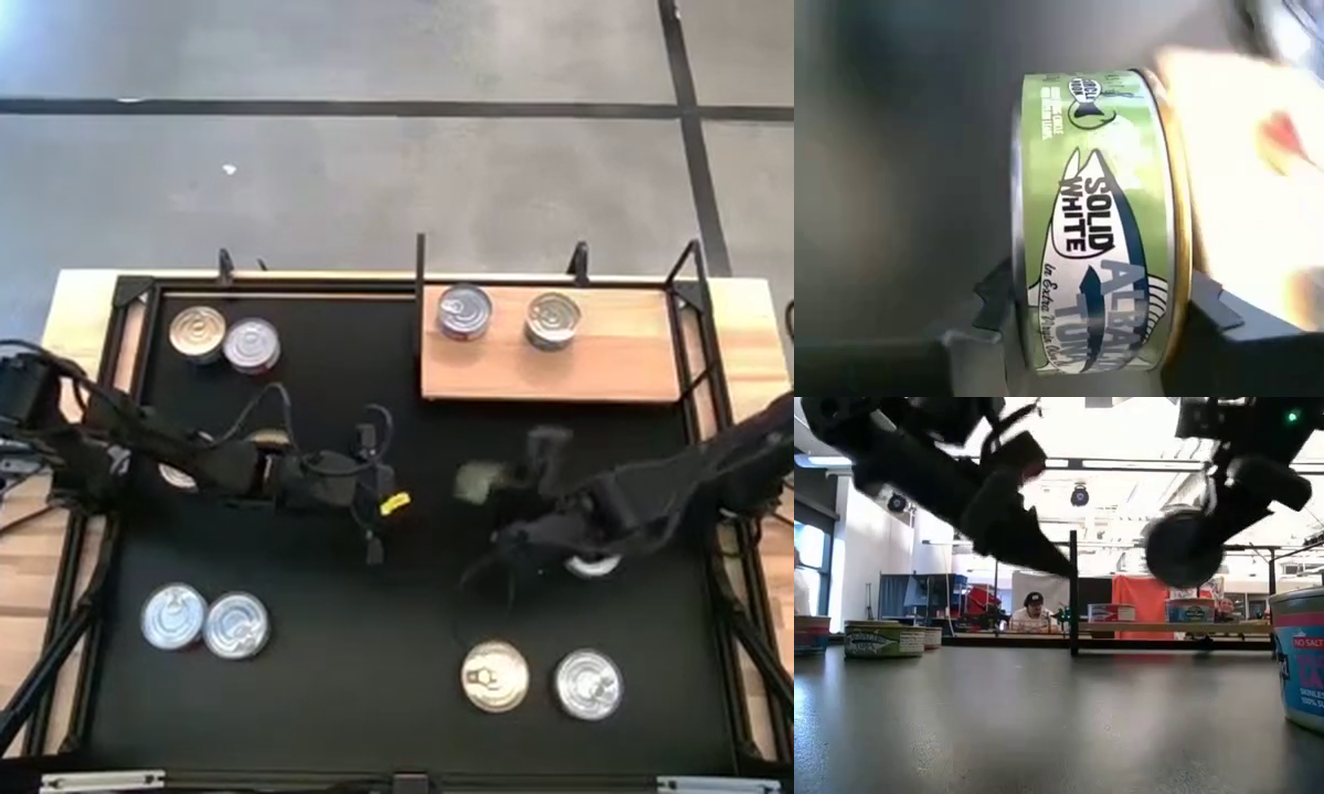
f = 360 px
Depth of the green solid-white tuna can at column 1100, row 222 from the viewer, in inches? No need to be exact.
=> 3
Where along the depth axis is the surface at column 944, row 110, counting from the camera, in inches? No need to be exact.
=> 8
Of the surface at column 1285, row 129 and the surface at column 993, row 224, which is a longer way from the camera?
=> surface at column 1285, row 129
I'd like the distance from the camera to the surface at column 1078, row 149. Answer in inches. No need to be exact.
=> 3
